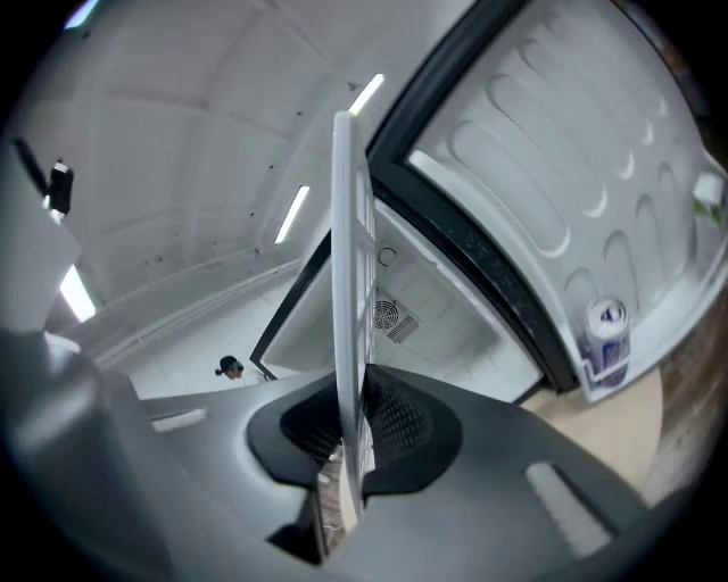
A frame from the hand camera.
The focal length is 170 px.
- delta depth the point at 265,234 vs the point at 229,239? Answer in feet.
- It's 2.8 ft farther away.
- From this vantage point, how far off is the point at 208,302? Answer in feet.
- It's about 7.5 ft away.
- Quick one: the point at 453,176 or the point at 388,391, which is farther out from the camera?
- The point at 453,176 is deeper.
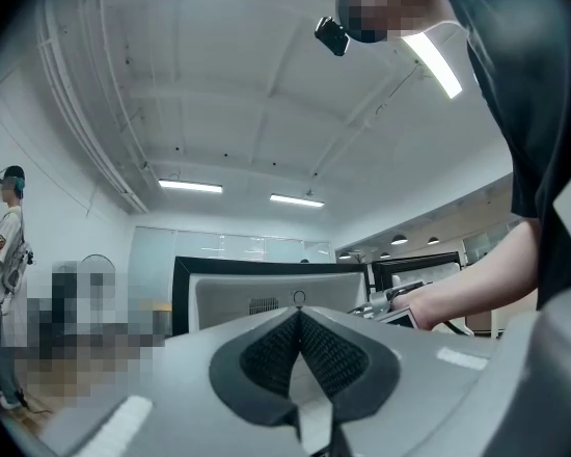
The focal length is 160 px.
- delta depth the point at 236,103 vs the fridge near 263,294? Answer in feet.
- It's 6.0 ft farther away.
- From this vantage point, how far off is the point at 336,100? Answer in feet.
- It's about 7.2 ft away.
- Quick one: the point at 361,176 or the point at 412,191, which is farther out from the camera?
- The point at 361,176 is deeper.
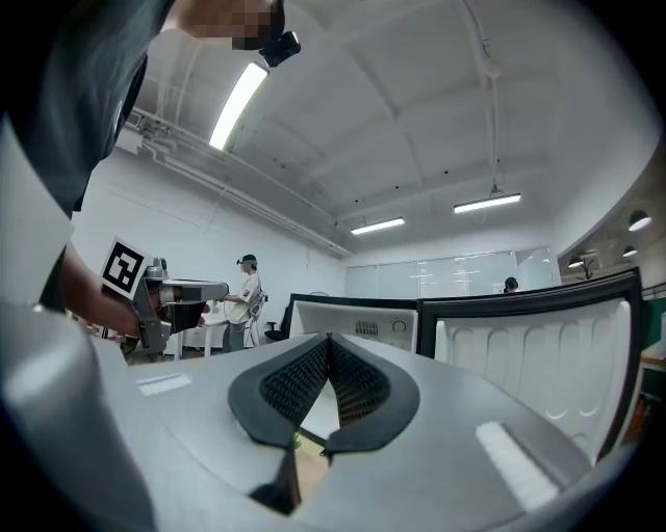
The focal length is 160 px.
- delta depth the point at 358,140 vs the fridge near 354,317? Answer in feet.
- It's 5.9 ft farther away.
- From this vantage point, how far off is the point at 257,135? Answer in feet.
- It's about 7.5 ft away.
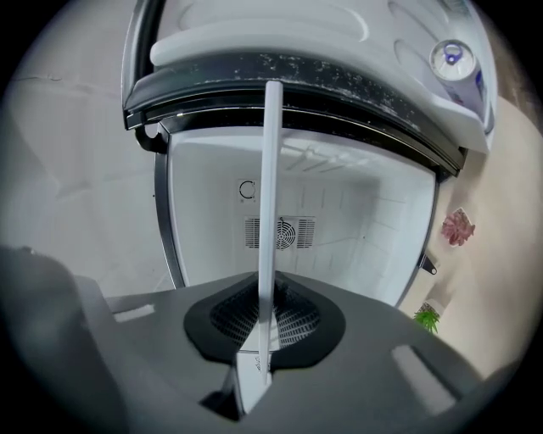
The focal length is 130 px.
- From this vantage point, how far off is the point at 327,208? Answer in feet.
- It's about 1.1 ft away.
